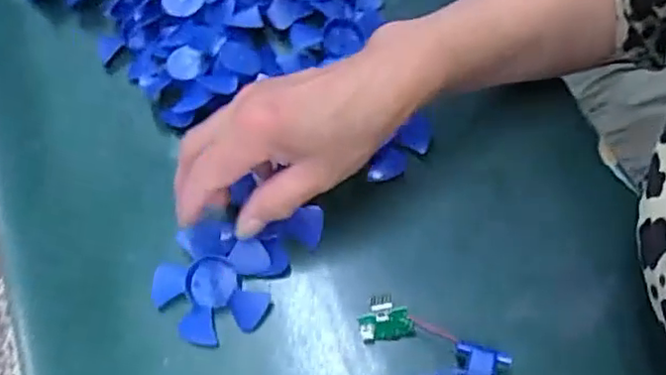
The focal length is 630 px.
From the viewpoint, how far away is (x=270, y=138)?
327mm

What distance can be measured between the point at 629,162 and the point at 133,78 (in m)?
0.821

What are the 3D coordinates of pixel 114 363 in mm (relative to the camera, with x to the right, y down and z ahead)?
(-129, 103, 370)

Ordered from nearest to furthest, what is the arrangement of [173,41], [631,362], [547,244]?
[631,362], [547,244], [173,41]

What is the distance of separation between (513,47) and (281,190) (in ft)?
0.526

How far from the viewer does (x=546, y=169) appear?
415 mm

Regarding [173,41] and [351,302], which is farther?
[173,41]

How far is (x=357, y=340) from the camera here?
0.381 meters

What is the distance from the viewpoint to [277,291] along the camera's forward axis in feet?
1.299

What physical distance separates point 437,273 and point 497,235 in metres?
0.046

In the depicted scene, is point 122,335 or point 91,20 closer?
point 122,335

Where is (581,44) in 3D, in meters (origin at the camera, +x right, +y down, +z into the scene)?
(0.155, -0.089, 0.392)

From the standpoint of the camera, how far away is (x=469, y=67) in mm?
361

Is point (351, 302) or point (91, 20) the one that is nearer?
point (351, 302)

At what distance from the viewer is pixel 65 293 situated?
38.9 centimetres

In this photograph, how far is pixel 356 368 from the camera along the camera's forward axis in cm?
37.5

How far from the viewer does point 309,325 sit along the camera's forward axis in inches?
15.24

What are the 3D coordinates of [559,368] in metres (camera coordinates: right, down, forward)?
(0.132, 0.105, 0.365)

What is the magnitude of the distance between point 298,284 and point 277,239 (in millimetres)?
31

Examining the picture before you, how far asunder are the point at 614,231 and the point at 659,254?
3.61 inches

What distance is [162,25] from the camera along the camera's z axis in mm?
462

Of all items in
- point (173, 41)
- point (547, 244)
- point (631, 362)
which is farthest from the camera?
point (173, 41)

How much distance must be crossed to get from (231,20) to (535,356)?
305 millimetres
